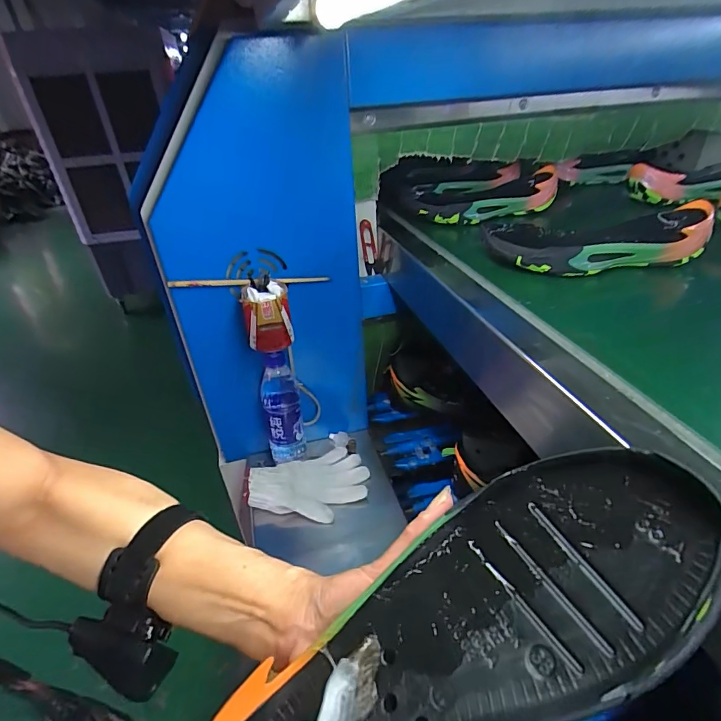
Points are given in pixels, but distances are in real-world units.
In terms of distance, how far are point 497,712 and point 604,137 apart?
0.815 m

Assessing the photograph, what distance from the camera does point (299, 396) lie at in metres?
0.752

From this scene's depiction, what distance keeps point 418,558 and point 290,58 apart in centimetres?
59.5

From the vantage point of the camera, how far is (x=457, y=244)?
2.209 ft

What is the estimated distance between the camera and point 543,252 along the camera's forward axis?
0.482m

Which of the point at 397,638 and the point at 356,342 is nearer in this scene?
the point at 397,638

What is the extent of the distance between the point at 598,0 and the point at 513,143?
0.755 feet

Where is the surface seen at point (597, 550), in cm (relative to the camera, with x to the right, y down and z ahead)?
(11.1, 8.9, 20.4)

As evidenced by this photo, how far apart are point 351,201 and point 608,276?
38.8 cm

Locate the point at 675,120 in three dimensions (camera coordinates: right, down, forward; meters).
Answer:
(0.514, -0.393, 0.710)

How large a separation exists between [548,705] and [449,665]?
4.5 centimetres

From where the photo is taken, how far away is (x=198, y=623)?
0.278 metres

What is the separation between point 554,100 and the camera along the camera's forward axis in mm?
662

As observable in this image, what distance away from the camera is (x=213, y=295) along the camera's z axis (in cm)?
63.7

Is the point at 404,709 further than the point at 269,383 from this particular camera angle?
No

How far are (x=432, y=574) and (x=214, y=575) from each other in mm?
142

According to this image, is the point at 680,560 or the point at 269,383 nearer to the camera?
the point at 680,560

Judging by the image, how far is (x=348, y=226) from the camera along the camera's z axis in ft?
2.396

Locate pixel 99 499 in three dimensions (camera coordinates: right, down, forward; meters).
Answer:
(-0.182, 0.097, 0.303)

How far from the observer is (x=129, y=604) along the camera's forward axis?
0.947 ft

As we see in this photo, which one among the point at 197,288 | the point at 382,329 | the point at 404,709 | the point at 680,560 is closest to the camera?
the point at 680,560

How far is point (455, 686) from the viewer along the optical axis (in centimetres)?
19.9

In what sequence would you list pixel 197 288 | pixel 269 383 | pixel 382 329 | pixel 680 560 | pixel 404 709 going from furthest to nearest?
pixel 382 329 > pixel 269 383 > pixel 197 288 > pixel 404 709 > pixel 680 560
